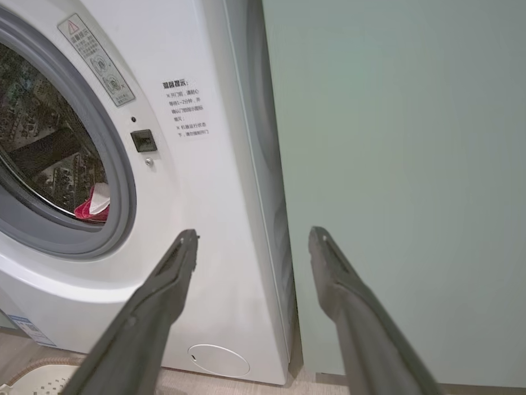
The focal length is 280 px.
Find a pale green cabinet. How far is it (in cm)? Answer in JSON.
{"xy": [426, 186], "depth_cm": 23.0}
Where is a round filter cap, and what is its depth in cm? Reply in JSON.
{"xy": [219, 360], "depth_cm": 45.9}
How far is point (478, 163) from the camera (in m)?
0.21
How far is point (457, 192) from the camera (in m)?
0.23
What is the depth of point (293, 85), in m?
0.21
